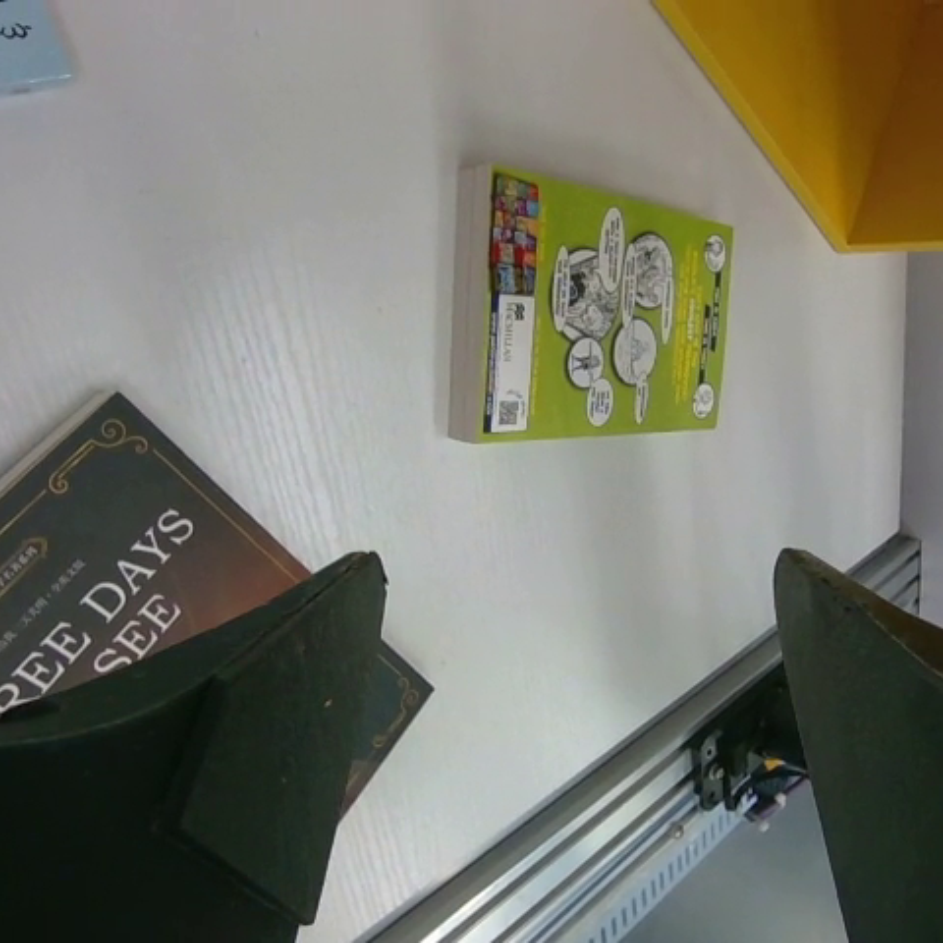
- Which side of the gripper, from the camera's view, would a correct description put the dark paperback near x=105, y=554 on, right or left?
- left
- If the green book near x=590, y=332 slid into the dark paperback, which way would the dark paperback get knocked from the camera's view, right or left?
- left
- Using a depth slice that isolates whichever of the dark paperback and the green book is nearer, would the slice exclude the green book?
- yes
